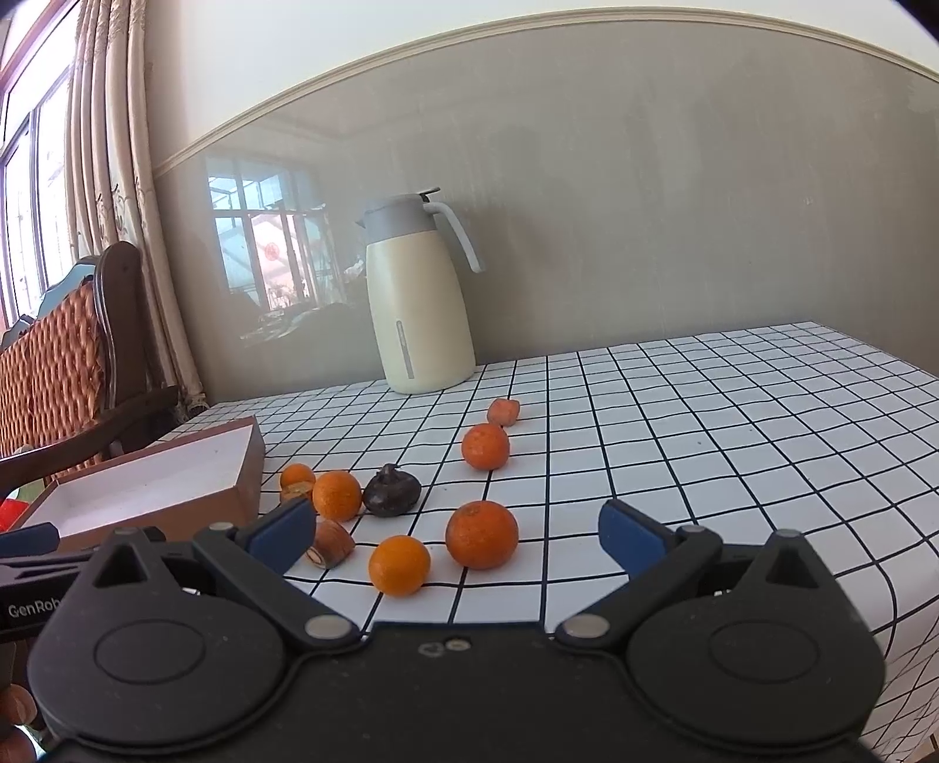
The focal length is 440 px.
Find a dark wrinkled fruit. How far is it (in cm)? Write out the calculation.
Position in the image: (392, 491)
Opposite edges: (378, 516), (404, 472)
Apparent size = sqrt((404 - 378)^2 + (516 - 472)^2) = 51 px
Actual size ≈ 3.9 cm
Depth = focal length * actual size / apparent size = 440 * 3.9 / 51 = 33.6 cm
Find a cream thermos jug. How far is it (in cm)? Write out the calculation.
Position in the image: (415, 297)
Opposite edges: (410, 193), (443, 388)
Apparent size = sqrt((443 - 410)^2 + (388 - 193)^2) = 198 px
Actual size ≈ 26.7 cm
Depth = focal length * actual size / apparent size = 440 * 26.7 / 198 = 59.3 cm
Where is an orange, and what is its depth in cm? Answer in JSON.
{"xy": [399, 565], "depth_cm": 22.2}
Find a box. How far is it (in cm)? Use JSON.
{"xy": [193, 480], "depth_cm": 43.4}
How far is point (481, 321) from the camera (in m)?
0.686
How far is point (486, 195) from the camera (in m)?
0.621
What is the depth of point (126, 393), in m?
0.684
